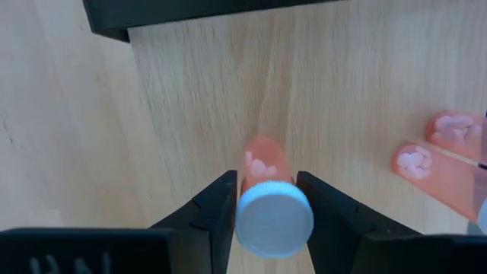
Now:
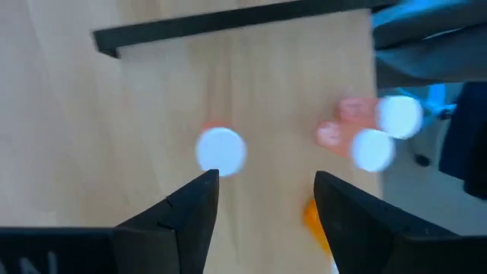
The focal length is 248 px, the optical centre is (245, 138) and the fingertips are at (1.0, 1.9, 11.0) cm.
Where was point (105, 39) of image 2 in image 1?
[105, 16]
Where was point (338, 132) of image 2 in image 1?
[430, 162]
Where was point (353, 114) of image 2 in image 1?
[456, 138]
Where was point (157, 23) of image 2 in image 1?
out of view
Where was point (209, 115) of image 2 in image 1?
[255, 127]
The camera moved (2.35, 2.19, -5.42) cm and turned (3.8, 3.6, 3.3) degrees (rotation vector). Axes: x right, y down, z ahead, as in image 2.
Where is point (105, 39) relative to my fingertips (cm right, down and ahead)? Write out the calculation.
Same point in image 1: (105, 16)
Lens distortion: small
Corrected for the turn = (105, 16) rotated by (-3.8, -3.6, -3.3) degrees = (82, 40)
Parallax in x = 82 - 105 = -23 px
Pixels from centre = 82 - 245 = -163 px
Depth = (focal length * move right - pixels from centre * move ahead) / parallax = (248 * 2.35 - (-163) * (-5.42)) / (-23) = (582.8 - 883.46) / (-23) = -300.66 / (-23) = 13.1 cm
Right of the camera: about -7.6 cm
Down from the camera: about -5.3 cm
From the fingertips = (right, down, depth) - fingertips = (-7.6, -5.3, 13.1) - (1.0, 1.9, 11.0) = (-8.6, -7.2, 2.1) cm
Would closing now pinch that exact spot? no
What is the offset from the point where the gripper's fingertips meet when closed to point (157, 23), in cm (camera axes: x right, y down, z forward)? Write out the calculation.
Same point in image 1: out of view, so can't triangulate
Depth by eye: about 14.2 cm
Right of the camera = (x - centre x) * depth / focal length = (157 - 245) * 14.2 / 248 = -5.0 cm
Down from the camera = (y - centre y) * depth / focal length = (23 - 138) * 14.2 / 248 = -6.6 cm
From the fingertips = (right, down, depth) - fingertips = (-5.0, -6.6, 14.2) - (1.0, 1.9, 11.0) = (-6.0, -8.5, 3.2) cm
Would closing now pinch that exact spot? no
